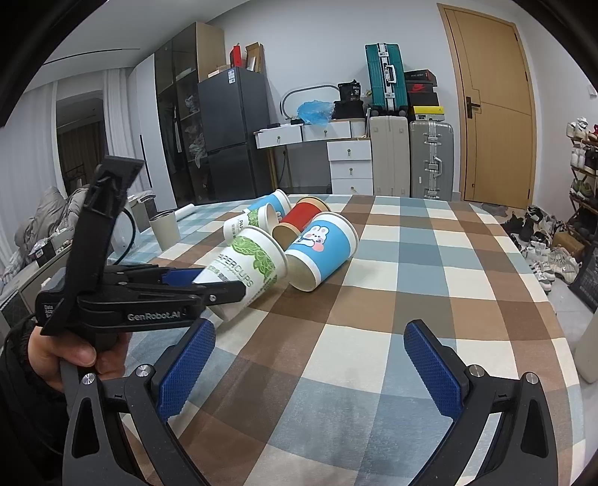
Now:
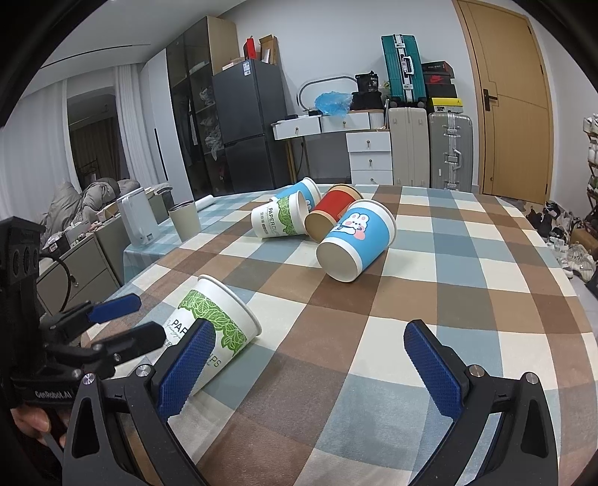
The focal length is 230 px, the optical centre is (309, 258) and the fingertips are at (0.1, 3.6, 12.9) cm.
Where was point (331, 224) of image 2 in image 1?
[295, 235]
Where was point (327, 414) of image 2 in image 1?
[279, 414]
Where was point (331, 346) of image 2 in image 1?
[287, 352]
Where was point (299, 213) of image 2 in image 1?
[267, 225]
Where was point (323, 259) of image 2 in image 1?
[286, 270]
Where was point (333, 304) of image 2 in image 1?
[292, 312]
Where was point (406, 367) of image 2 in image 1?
[360, 372]
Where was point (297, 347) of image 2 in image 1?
[256, 352]
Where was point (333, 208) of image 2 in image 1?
[299, 220]
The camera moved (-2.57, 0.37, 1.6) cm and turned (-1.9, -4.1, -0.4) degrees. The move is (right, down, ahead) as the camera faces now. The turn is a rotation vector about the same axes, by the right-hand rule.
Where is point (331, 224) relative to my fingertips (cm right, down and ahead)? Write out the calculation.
Match in image 1: (295, 235)
Lens distortion: small
Without the rotation = (295, 235) rotated by (1.9, 4.1, 0.4) degrees = (312, 227)
Parallax in x = 312 - 331 = -19 px
Pixels from centre = 312 - 309 = 3 px
Depth = (focal length * move right - pixels from centre * move ahead) / parallax = (230 * (-2.57) - 3 * 1.6) / (-19) = (-591.1 - 4.8) / (-19) = -595.9 / (-19) = 31.4 cm
Right of the camera = (x - centre x) * depth / focal length = (331 - 309) * 31.4 / 230 = 3.0 cm
Down from the camera = (y - centre y) * depth / focal length = (224 - 258) * 31.4 / 230 = -4.6 cm
From the fingertips = (right, down, depth) - fingertips = (3.0, -4.6, 31.4) - (0.1, 3.6, 12.9) = (2.9, -8.2, 18.5) cm
Would closing now pinch that exact spot? no
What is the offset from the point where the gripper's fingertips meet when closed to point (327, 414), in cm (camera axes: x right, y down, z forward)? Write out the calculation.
Match in image 1: (279, 414)
Lens distortion: too large to triangulate
Estimated depth ≈ 13.6 cm
Right of the camera ≈ 1.3 cm
Down from the camera ≈ 11.1 cm
From the fingertips = (right, down, depth) - fingertips = (1.3, 11.1, 13.6) - (0.1, 3.6, 12.9) = (1.2, 7.5, 0.7) cm
Would closing now pinch that exact spot? no
